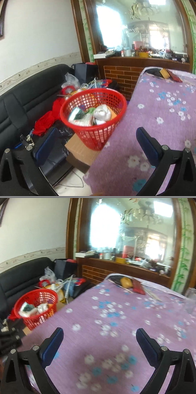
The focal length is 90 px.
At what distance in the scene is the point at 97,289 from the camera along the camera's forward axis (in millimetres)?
486

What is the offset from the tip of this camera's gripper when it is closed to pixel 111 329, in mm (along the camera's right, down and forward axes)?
(38, 58, 145)

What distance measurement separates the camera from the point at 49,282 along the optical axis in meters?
0.972

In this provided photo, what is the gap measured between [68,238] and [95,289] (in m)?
1.227

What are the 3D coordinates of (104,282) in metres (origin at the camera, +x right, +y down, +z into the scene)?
(0.043, -0.090, 0.590)

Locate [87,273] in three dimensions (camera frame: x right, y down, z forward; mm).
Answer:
(-142, -302, 1226)

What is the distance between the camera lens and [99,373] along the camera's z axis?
0.152 metres

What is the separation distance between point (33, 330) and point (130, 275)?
0.903 metres

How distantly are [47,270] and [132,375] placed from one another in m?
1.225

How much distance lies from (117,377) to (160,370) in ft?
0.546

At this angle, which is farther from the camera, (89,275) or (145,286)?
(89,275)

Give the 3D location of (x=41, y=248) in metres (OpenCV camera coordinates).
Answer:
(-0.887, -0.767, 1.127)

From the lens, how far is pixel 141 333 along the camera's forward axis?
3.54 inches

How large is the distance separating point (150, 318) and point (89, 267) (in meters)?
1.012

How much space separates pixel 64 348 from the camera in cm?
20.2

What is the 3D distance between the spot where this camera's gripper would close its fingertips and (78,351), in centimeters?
13.1

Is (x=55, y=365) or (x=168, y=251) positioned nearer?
(x=55, y=365)

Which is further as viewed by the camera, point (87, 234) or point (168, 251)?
point (87, 234)

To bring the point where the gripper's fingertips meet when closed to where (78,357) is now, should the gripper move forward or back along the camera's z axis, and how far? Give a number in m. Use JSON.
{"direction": "forward", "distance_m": 0.058}

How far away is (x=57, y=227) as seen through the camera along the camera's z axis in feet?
3.855

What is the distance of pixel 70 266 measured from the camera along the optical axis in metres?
1.171

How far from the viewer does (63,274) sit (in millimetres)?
1130

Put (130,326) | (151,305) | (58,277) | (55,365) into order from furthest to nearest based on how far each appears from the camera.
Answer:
(58,277) > (151,305) > (130,326) > (55,365)

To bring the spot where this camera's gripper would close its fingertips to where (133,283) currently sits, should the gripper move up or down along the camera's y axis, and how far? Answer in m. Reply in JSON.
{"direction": "up", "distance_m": 0.126}

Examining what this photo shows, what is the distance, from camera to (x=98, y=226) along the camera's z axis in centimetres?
107.4

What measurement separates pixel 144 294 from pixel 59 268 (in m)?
1.054

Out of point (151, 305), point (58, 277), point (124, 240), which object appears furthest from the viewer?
point (58, 277)
